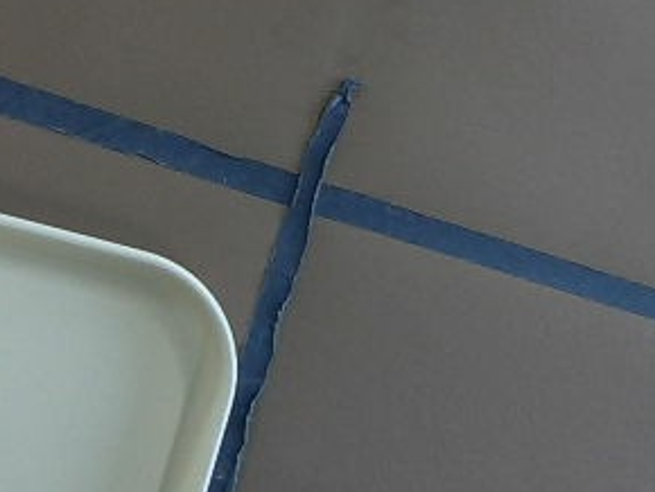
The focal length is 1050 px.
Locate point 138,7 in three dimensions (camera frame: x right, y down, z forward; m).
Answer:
(-0.054, -0.068, 0.299)

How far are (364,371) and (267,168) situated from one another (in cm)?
6.8

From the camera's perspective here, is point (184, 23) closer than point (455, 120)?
Yes

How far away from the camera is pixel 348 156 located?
31.7 centimetres

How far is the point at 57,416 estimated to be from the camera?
29.7 centimetres

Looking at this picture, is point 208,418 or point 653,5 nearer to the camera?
point 208,418

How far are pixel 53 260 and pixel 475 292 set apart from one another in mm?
126

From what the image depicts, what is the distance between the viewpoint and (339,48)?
31.5cm

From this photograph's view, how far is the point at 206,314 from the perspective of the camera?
0.300m

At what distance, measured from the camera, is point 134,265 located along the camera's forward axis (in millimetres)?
295

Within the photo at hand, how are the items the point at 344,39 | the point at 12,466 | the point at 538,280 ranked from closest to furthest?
the point at 12,466 < the point at 344,39 < the point at 538,280

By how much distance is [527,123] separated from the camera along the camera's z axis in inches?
13.08

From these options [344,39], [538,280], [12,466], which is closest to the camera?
[12,466]

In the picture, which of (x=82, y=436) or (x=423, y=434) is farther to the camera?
(x=423, y=434)

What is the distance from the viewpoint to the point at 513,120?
33.1cm

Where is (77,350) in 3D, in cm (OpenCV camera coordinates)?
(-6.8, 2.8, 29.7)

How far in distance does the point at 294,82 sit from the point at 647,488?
177 millimetres

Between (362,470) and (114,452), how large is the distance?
73 mm

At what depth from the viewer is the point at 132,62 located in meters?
0.299

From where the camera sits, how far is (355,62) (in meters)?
0.316

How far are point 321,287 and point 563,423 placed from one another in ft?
0.303

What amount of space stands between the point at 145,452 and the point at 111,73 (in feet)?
0.348

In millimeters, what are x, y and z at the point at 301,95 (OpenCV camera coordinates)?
(-8, -45, 313)
